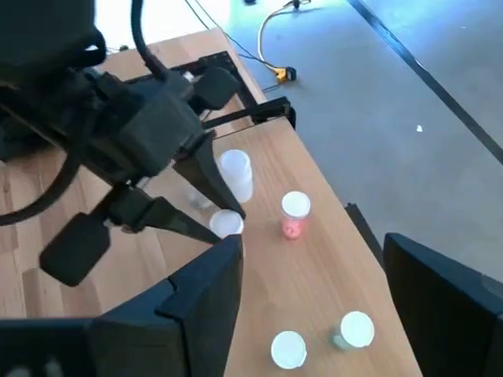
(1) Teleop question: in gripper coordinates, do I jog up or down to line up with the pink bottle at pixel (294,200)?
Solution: Down
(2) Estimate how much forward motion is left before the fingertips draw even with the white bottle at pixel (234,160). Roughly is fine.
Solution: 0.23 meters
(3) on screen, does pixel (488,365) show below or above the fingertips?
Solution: Below
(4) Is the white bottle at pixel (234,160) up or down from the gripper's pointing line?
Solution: Down
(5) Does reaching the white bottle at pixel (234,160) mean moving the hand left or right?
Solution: Left
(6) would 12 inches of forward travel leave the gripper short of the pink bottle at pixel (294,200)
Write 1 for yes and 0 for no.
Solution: 0
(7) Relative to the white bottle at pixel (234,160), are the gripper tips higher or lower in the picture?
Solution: Lower
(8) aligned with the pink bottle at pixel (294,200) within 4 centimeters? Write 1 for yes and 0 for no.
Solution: 0
